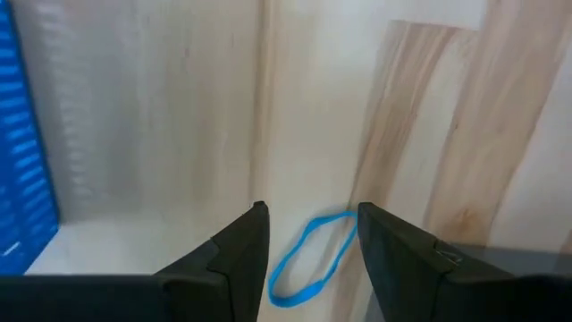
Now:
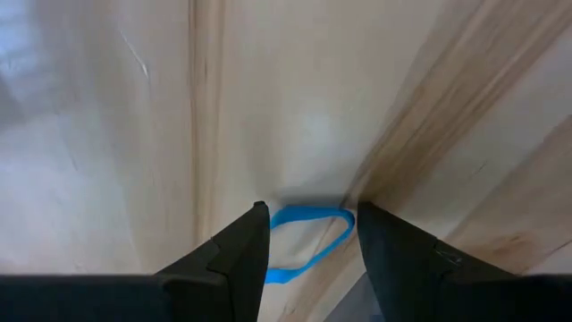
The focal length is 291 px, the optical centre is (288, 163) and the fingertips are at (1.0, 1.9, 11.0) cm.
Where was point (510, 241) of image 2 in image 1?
[464, 214]
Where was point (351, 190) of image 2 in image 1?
[352, 194]
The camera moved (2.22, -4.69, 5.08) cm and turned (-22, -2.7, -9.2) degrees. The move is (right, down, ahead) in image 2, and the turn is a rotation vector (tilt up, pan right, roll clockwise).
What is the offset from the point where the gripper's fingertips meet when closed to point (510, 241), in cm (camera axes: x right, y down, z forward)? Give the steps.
In image 1: (464, 214)
Lens distortion: small
With the camera's turn undone = (464, 214) rotated by (22, 2.7, 9.2) degrees = (479, 131)
Parallax in y = 131 - 241 = -110 px
Pixels from centre = 131 - 163 = -32 px
Depth = (focal length · move down - pixels from centre · move ahead) / parallax = (291 · (-4.69) - (-32) · 5.08) / (-110) = (-1364.79 - (-162.56)) / (-110) = -1202.23 / (-110) = 10.9 cm
Right of the camera ≈ 8.5 cm
Down from the camera ≈ 2.9 cm
Offset = (right, down, depth) - fingertips = (8.5, 2.9, 10.9) - (1.0, 1.9, 11.0) = (7.5, 1.0, -0.1) cm
Between the fingers? no
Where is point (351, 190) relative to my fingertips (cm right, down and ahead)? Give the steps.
In image 1: (352, 194)
Lens distortion: small
With the camera's turn undone = (352, 194) rotated by (22, 2.7, 9.2) degrees = (372, 92)
Parallax in y = 92 - 190 = -98 px
Pixels from centre = 92 - 163 = -71 px
Depth = (focal length · move down - pixels from centre · move ahead) / parallax = (291 · (-4.69) - (-71) · 5.08) / (-98) = (-1364.79 - (-360.68)) / (-98) = -1004.11 / (-98) = 10.2 cm
Right of the camera = (x - centre x) · depth / focal length = (351 - 288) · 10.2 / 291 = 2.2 cm
Down from the camera = (y - centre y) · depth / focal length = (190 - 163) · 10.2 / 291 = 0.9 cm
Offset = (right, down, depth) - fingertips = (2.2, 0.9, 10.2) - (1.0, 1.9, 11.0) = (1.2, -1.0, -0.8) cm
Between the fingers? maybe
